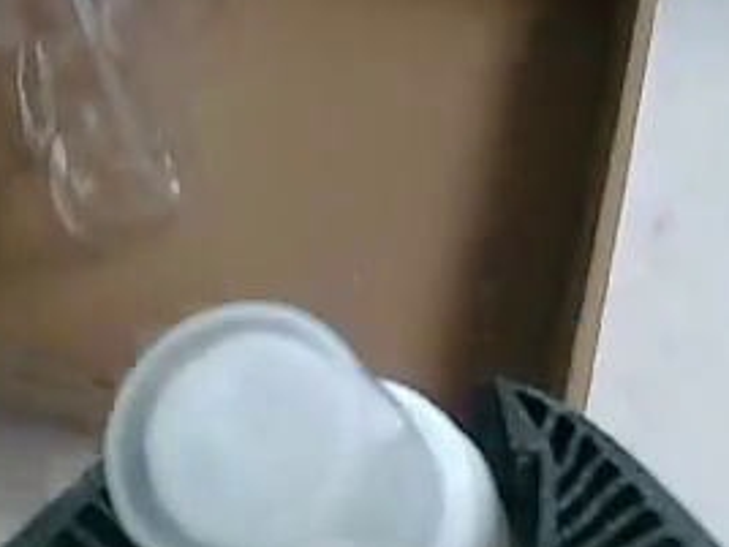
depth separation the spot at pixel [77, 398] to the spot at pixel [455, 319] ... 0.054 m.
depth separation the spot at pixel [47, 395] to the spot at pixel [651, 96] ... 0.071 m.
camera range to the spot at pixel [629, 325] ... 0.322 m.
